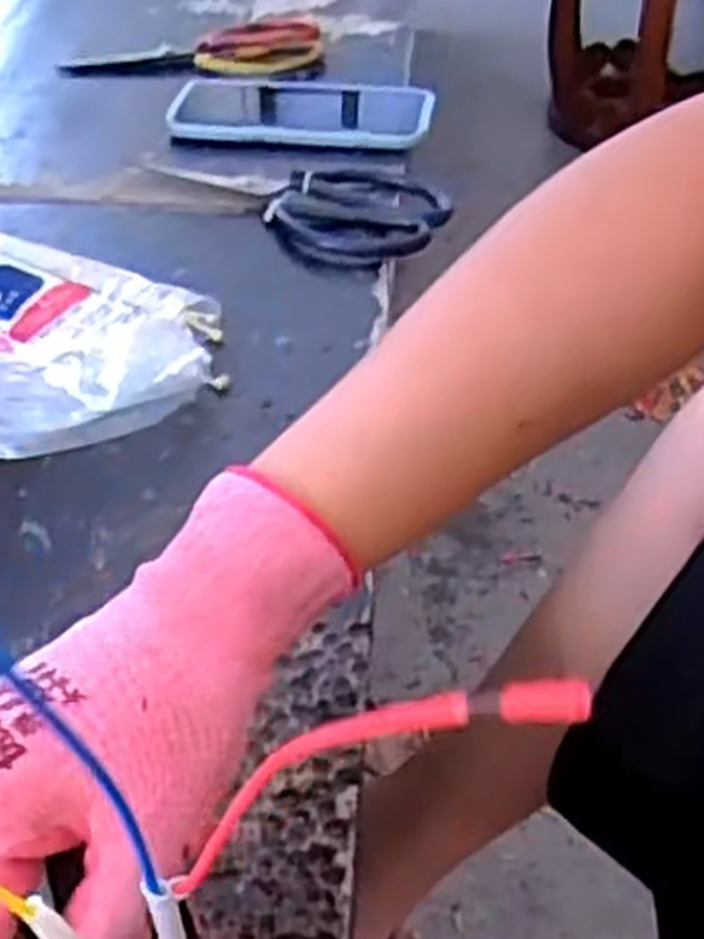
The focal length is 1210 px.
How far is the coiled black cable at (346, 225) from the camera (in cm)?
68.1
